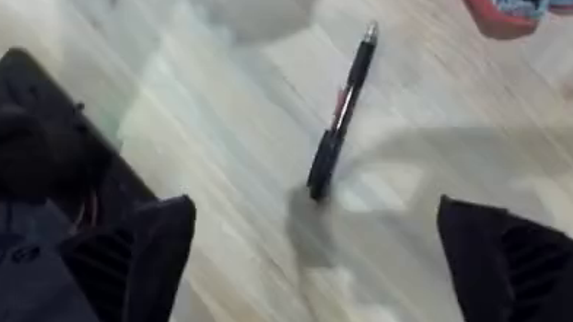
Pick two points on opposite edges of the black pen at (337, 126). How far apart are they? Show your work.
True span ≈ 14.2 cm
Edges: (313, 198), (372, 23)
Span in pixels = √((372 − 313)² + (198 − 23)²) = 185 px
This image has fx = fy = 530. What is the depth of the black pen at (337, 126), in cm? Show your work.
Distance = focal length × true span / span in pixels = 530 × 14.2 / 185 = 40.7 cm
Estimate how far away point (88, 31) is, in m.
0.457
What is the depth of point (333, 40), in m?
0.415
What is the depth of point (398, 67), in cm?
40.7
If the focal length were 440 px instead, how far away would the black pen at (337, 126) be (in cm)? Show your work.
Distance = focal length × true span / span in pixels = 440 × 14.2 / 185 = 33.8 cm
